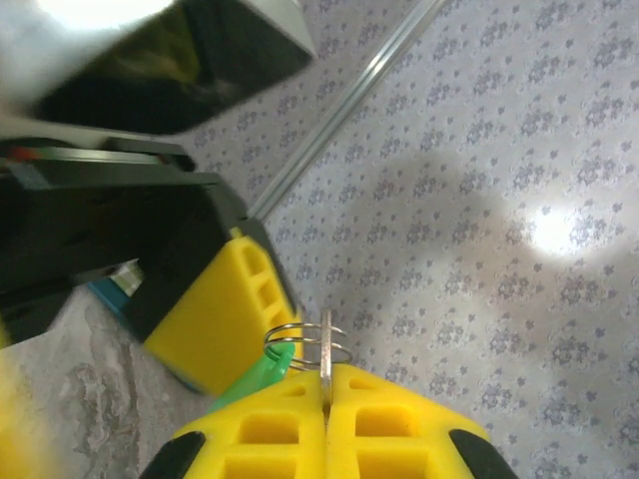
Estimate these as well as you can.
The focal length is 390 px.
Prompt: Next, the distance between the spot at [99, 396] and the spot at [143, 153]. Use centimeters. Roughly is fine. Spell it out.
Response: Forty-four centimetres.

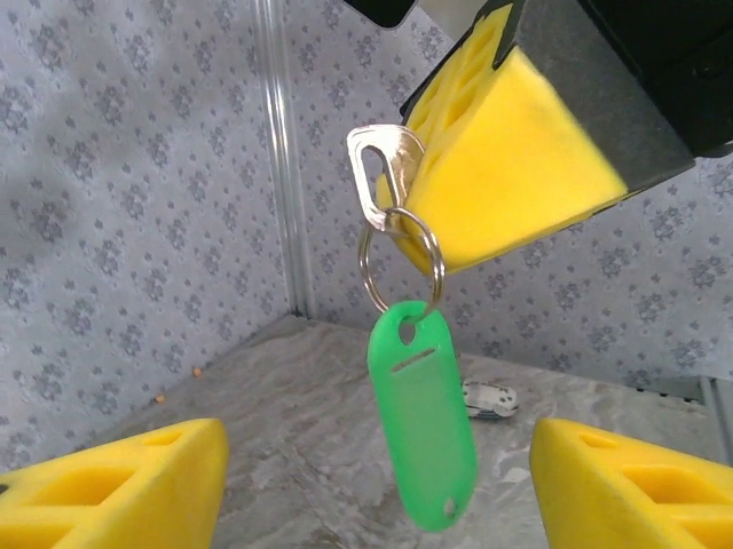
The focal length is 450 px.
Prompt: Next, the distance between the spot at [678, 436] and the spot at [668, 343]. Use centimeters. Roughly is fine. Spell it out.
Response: Seventeen centimetres.

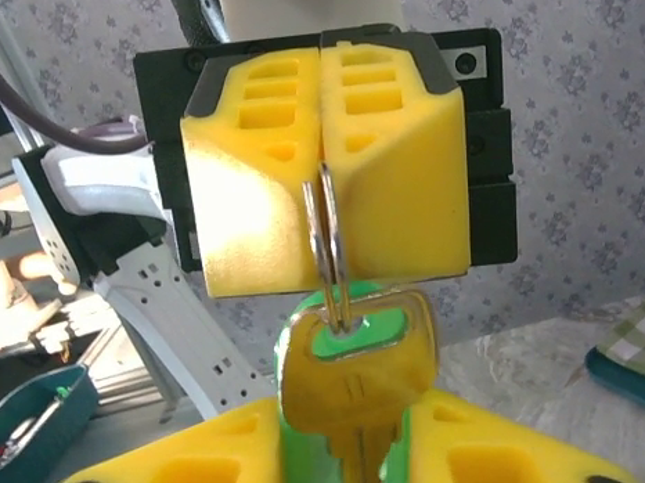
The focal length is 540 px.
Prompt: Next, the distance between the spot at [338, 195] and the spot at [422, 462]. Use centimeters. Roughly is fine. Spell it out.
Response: Four centimetres.

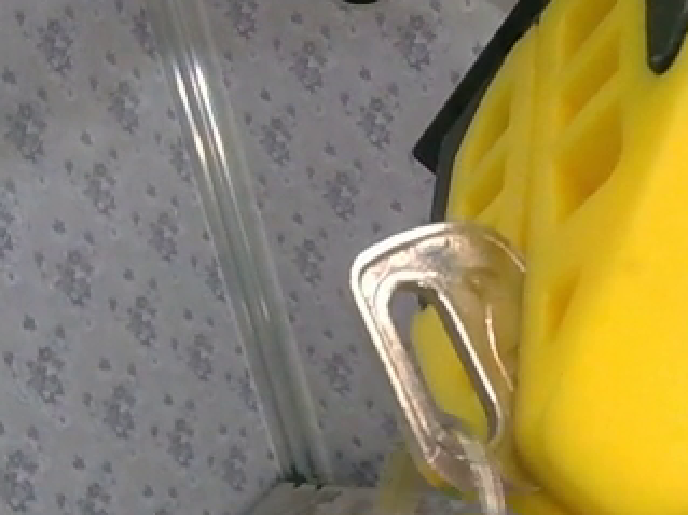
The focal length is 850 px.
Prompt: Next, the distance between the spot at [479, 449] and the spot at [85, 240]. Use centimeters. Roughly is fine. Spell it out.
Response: Seventy-four centimetres.

